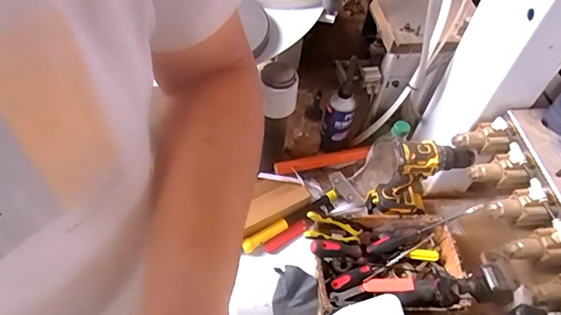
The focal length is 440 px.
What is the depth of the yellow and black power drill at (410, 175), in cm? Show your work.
Opposite edges: (368, 212), (473, 152)
True size ≈ 24.6 cm
Size in pixels = √((473 - 368)² + (212 - 152)²) = 121 px
Distance = focal length × true size / size in pixels = 440 × 24.6 / 121 = 89.5 cm
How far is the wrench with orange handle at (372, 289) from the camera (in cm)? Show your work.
Opposite edges: (330, 297), (413, 280)
True size ≈ 16.6 cm
Size in pixels = √((413 - 330)² + (297 - 280)²) = 85 px
Distance = focal length × true size / size in pixels = 440 × 16.6 / 85 = 85.9 cm
